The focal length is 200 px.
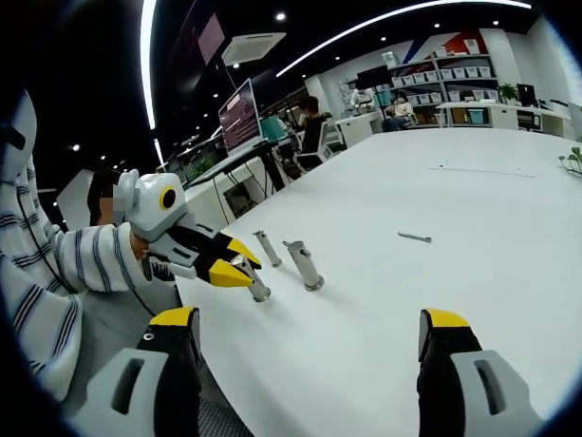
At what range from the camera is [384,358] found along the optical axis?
0.127m

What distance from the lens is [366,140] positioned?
94.7cm

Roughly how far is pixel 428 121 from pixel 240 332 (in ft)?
17.753

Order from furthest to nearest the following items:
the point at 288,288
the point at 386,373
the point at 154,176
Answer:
the point at 288,288
the point at 154,176
the point at 386,373

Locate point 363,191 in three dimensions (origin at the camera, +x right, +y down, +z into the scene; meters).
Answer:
(0.162, -0.061, 0.430)

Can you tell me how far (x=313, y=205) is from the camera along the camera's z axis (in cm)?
46.7

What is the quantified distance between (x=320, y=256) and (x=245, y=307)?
0.437ft

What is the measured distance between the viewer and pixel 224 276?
19.9 cm

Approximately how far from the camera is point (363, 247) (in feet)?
0.888

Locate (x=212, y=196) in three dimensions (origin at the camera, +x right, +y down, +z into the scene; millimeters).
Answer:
(-771, -220, 1859)

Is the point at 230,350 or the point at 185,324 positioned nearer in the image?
the point at 185,324

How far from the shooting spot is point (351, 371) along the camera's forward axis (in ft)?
0.426

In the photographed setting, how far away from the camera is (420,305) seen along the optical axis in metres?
0.155

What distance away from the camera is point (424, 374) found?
0.235 ft

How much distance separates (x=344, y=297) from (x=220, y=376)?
17.1 centimetres

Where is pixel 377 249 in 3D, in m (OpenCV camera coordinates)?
(0.117, 0.042, 0.254)

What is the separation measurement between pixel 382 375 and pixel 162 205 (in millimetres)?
272

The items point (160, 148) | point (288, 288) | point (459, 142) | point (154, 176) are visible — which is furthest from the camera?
point (160, 148)

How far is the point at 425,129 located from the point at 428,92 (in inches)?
172.66

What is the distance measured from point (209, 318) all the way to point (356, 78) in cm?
614.7

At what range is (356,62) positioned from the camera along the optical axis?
412.8 cm

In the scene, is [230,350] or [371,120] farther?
[371,120]
